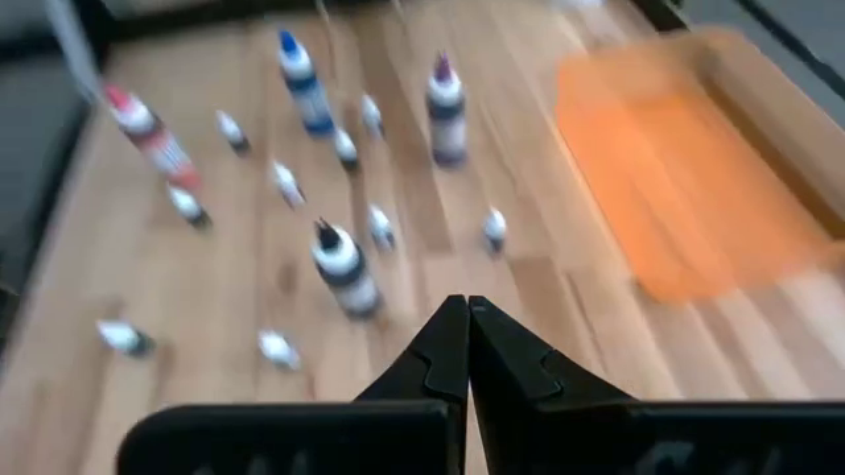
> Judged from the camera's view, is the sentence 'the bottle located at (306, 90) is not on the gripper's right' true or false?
true
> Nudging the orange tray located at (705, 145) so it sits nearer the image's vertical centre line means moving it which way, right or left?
left
